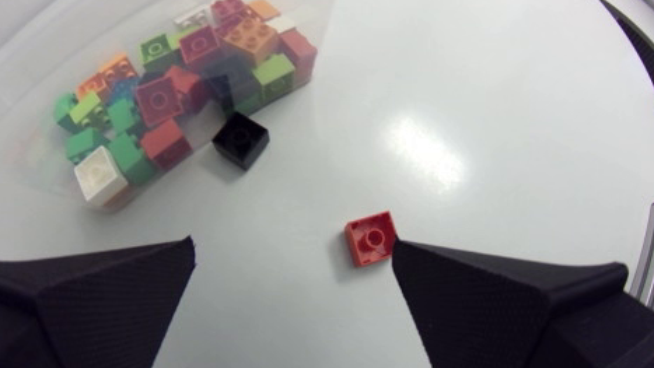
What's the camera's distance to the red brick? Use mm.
218mm

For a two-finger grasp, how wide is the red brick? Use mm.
36mm

